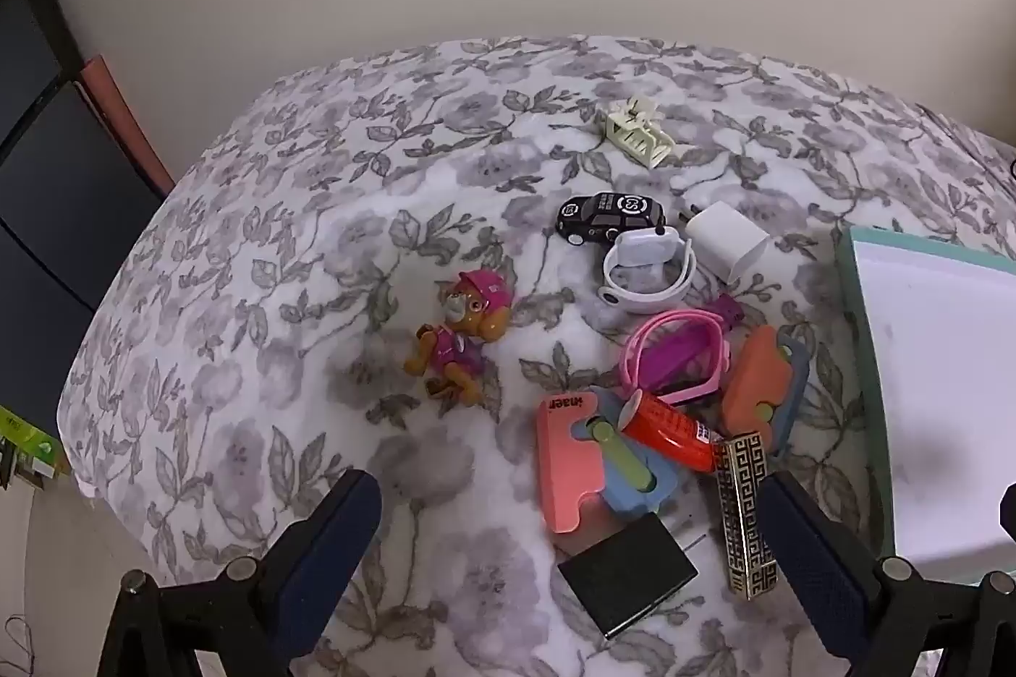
Suppose the frame gets spun around a half turn. Would the white charger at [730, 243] then be to the right or left of the pink toy pup? left
Were the white charger and the pink toy pup swapped, would the camera then see the white charger to the left or right of the pink toy pup? left
When a scanner sweeps this picture from top to bottom, does it reach the pink toy pup later than the red tube? no
Which of the white charger or the red tube would a wiper moving upward from the image's bottom border reach sooner? the red tube
